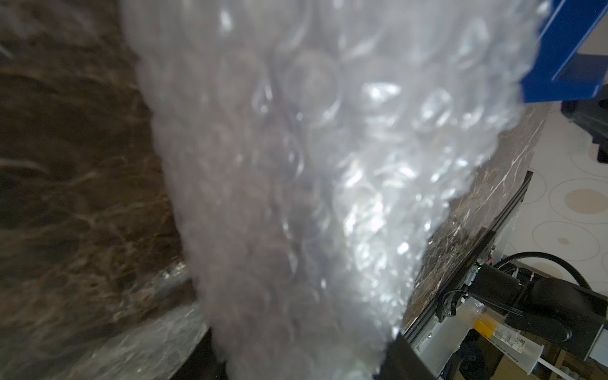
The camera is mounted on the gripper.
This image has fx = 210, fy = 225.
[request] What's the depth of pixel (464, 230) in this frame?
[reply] 32.0 cm
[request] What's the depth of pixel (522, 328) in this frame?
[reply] 31.7 cm
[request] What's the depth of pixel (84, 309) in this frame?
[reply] 7.2 cm
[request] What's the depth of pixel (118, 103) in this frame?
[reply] 6.2 cm
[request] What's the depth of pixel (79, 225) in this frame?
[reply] 6.5 cm
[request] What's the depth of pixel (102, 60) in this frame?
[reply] 5.7 cm
